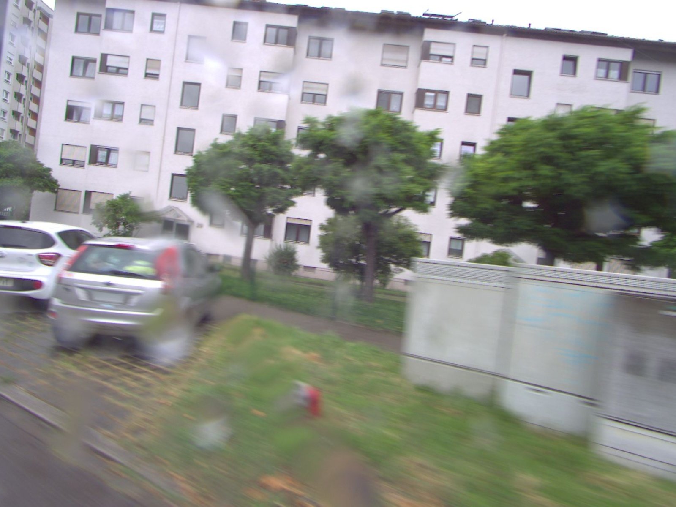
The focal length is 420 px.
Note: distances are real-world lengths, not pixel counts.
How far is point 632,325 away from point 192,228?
24.3 meters

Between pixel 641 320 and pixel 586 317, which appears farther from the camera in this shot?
pixel 586 317

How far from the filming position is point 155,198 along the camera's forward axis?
987 inches

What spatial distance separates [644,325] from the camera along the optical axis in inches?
147

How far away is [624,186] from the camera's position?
24.1 ft

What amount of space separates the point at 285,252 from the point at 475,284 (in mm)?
18841

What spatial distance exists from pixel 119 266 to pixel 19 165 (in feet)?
80.2

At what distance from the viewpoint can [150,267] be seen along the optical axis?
205 inches

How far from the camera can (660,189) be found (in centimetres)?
712

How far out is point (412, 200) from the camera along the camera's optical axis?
1021 centimetres

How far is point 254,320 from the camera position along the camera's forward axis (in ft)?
26.2

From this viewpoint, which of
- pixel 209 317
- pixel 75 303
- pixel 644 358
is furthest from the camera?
pixel 209 317

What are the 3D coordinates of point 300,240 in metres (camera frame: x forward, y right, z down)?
(26.35, -2.42, -0.80)

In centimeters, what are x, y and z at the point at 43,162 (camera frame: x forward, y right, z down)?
(2601, -1900, -561)

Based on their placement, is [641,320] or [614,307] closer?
[641,320]

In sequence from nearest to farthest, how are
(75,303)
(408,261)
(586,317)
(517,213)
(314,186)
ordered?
(586,317) → (75,303) → (517,213) → (314,186) → (408,261)

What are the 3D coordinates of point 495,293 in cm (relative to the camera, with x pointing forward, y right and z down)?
(483, 178, 45)

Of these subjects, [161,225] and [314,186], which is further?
[161,225]

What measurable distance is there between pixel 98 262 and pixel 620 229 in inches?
376

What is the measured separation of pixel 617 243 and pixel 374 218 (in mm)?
4758

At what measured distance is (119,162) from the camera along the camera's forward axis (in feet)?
82.4

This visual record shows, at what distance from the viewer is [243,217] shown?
14299mm

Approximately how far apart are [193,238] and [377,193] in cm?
1851
